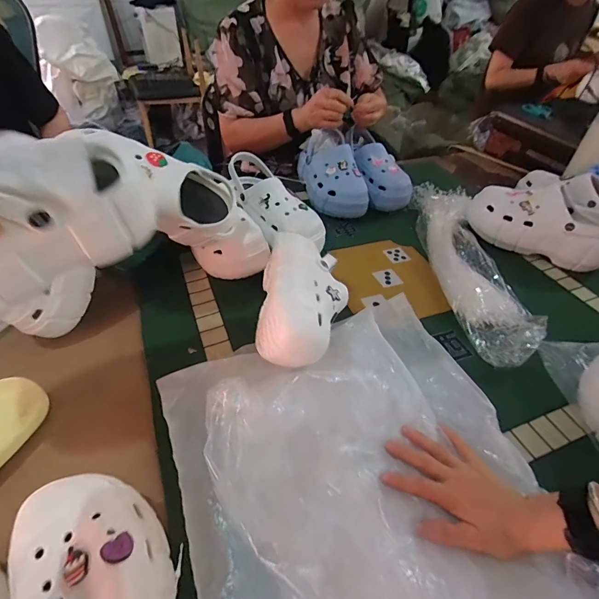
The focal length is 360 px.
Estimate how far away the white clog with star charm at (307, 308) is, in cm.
51.2
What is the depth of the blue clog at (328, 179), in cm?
83.7
